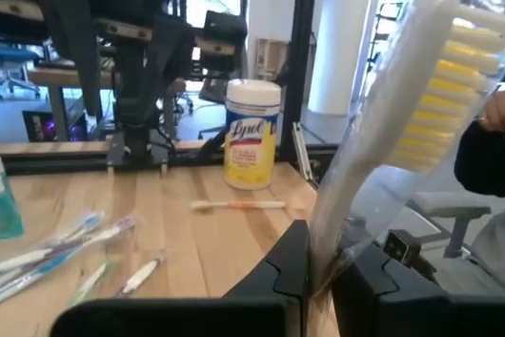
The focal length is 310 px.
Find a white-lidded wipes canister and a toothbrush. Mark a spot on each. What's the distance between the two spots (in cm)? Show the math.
White-lidded wipes canister: pixel (253, 94), depth ≈ 57.6 cm
Toothbrush: pixel (439, 73), depth ≈ 5.9 cm
Offset across the image ≈ 16.1 cm
Depth offset = 57.6 - 5.9 = 51.7 cm
Straight-line distance = sqrt(offset across the image^2 + depth offset^2) = sqrt(16.1^2 + 51.7^2) = 54.1 cm
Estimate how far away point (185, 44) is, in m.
0.267
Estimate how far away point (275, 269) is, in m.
0.069
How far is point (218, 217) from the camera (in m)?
0.548
